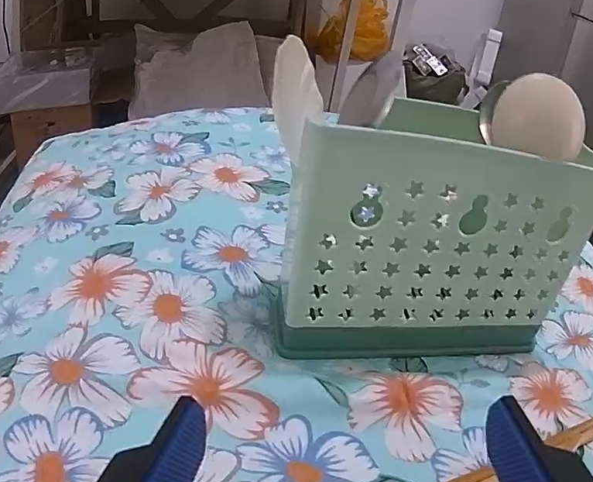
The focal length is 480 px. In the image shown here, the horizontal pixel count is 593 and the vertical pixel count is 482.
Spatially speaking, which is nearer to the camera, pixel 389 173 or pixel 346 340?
pixel 389 173

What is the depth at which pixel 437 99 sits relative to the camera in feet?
6.339

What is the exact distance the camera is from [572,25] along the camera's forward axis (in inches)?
60.06

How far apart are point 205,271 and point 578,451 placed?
254 mm

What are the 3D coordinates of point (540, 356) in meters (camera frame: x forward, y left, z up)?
(0.286, -0.165, -0.077)

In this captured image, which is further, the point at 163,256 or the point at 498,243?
the point at 163,256

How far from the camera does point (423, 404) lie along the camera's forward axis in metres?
0.237

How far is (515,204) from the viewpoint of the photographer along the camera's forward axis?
0.748ft

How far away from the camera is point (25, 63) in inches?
42.16

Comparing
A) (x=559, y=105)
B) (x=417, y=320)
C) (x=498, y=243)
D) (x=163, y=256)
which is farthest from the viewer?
(x=163, y=256)

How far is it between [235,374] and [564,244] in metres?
0.200

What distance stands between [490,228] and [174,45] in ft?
4.538

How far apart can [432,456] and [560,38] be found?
1950 mm

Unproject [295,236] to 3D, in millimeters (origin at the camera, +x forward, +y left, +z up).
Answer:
(233, 1, 2)

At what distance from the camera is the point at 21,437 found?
0.602 feet

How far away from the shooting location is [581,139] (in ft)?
0.709

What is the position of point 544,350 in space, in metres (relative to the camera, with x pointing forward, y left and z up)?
(0.293, -0.172, -0.074)

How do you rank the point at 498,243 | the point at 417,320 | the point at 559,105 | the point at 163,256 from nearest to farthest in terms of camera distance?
the point at 559,105 < the point at 498,243 < the point at 417,320 < the point at 163,256

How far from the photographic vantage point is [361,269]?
244mm

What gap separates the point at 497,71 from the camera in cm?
204.0

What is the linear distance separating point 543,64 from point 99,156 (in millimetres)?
1910

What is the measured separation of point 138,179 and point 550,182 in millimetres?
304

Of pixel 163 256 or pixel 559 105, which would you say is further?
pixel 163 256
